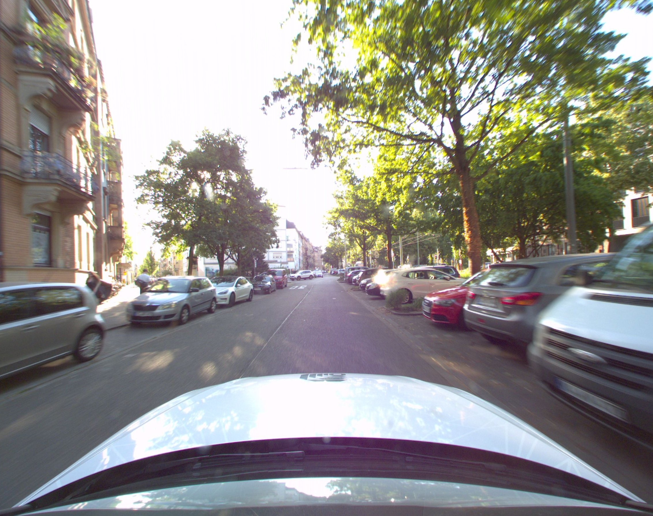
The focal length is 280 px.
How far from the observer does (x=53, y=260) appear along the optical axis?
412 inches

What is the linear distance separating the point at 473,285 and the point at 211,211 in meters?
18.9

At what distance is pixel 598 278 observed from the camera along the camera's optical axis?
289 centimetres

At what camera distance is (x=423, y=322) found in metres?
7.51

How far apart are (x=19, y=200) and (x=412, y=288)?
14021 mm

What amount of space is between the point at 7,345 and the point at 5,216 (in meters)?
7.54

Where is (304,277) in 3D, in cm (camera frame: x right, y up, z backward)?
(-384, -335, -4733)

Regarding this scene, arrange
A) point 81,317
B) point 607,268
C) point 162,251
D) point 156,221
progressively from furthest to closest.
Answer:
1. point 162,251
2. point 156,221
3. point 81,317
4. point 607,268

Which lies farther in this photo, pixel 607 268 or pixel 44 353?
pixel 44 353

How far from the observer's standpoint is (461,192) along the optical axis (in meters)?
10.1

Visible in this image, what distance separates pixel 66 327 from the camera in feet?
14.9

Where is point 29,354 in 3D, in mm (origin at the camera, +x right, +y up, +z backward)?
(-4399, -1416, -3985)

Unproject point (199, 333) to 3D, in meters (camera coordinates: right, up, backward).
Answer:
(-3.26, -1.91, -7.02)

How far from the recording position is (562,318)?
2600mm

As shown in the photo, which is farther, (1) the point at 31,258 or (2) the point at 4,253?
(1) the point at 31,258

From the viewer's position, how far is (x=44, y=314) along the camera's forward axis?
4.23 metres

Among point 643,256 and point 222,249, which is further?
point 222,249

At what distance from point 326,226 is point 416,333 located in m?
29.2

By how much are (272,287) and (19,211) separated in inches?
599

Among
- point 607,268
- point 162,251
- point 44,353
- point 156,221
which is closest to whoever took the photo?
point 607,268

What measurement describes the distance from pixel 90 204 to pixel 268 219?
17.8 metres

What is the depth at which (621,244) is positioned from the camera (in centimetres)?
308

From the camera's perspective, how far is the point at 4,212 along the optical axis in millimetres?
8312
